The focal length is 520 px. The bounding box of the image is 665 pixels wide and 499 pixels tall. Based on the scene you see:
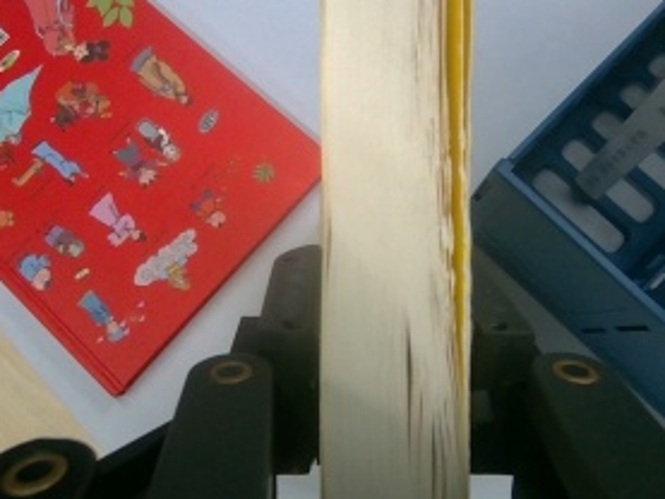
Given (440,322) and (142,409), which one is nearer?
(440,322)

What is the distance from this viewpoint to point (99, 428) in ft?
0.923

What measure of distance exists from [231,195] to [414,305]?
0.750 ft

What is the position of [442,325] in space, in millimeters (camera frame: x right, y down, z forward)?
(15, 10, 70)

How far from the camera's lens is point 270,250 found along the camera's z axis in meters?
0.291

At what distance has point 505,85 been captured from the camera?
0.300 m

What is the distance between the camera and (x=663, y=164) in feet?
0.941

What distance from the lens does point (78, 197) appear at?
289 mm

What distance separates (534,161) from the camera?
0.943 ft

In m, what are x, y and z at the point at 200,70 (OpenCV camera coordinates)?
(-0.076, -0.103, 0.298)

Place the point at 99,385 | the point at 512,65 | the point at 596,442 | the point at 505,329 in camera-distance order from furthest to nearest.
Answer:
1. the point at 512,65
2. the point at 99,385
3. the point at 505,329
4. the point at 596,442

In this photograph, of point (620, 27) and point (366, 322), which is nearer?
point (366, 322)

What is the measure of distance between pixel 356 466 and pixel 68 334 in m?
0.257

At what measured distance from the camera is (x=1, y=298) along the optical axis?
0.294 metres

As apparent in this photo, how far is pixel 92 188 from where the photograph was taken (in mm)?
290

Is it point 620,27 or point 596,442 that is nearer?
point 596,442

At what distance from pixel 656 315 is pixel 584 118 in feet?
0.464

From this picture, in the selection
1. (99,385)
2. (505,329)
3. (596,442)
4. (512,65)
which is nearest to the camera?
(596,442)

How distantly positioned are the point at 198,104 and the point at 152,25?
0.059 m

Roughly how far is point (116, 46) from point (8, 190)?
10.4cm

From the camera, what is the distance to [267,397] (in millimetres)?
65

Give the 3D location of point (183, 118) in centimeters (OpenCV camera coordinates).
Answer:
(-8.4, -7.4, 29.4)

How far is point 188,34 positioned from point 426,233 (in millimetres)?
281
